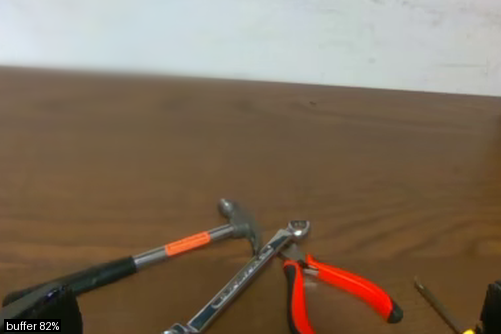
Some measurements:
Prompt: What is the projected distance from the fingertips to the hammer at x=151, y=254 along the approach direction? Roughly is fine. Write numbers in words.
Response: one hundred eighty-three millimetres

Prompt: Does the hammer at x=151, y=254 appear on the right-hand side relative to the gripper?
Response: no

